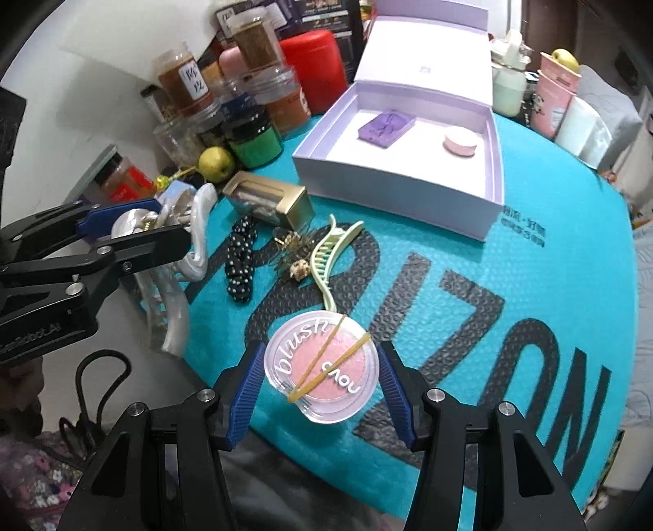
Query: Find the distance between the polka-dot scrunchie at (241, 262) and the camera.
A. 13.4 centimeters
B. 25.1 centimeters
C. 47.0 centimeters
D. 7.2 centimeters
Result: B.
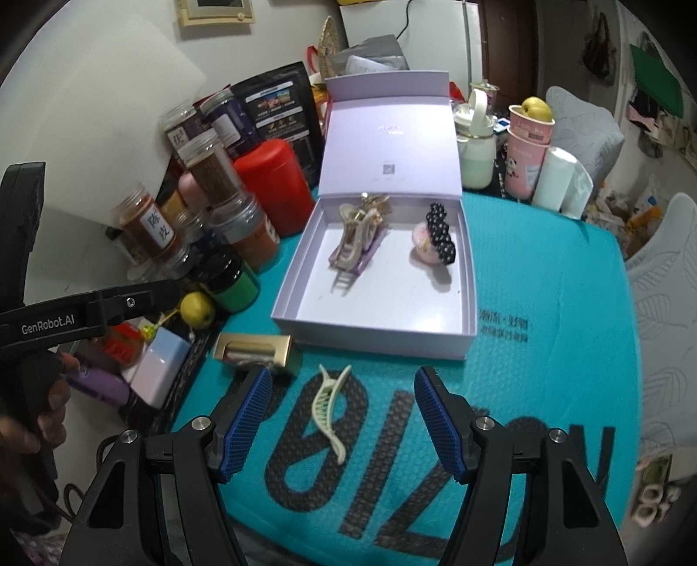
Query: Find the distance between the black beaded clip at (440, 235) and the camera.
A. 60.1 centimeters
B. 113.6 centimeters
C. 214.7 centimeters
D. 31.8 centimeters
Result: D.
